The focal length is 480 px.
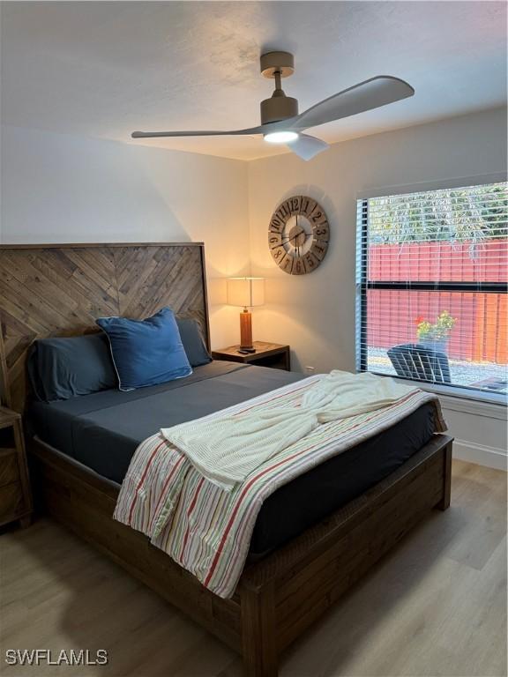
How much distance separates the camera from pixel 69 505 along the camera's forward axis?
2.69 metres

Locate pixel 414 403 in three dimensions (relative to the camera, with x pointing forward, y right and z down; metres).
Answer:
(2.60, 0.87, 0.35)

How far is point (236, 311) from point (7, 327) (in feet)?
7.14

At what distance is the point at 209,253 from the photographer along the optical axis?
4359mm

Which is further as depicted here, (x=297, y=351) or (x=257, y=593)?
(x=297, y=351)

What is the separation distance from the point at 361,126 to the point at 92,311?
2346mm

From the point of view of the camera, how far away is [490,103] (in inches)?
118

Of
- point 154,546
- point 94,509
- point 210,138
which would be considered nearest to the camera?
point 154,546

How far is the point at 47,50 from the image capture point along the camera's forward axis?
1.99 m

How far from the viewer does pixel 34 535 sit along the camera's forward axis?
2750mm

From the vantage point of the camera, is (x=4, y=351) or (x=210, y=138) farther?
(x=210, y=138)

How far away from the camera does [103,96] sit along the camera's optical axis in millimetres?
2568

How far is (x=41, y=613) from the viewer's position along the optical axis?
2145 mm

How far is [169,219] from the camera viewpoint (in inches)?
157

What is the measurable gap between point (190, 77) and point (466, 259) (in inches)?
87.5

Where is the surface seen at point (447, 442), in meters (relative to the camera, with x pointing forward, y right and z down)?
(2.77, 1.12, 0.60)

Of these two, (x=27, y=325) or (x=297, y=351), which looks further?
(x=297, y=351)

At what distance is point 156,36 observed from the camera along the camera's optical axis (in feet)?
6.22

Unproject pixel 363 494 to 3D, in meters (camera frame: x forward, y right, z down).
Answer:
(2.18, 0.50, 0.71)

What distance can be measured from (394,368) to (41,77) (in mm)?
3102

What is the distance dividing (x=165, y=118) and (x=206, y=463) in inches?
86.8

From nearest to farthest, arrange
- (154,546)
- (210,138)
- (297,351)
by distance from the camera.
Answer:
(154,546) < (210,138) < (297,351)

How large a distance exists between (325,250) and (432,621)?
113 inches
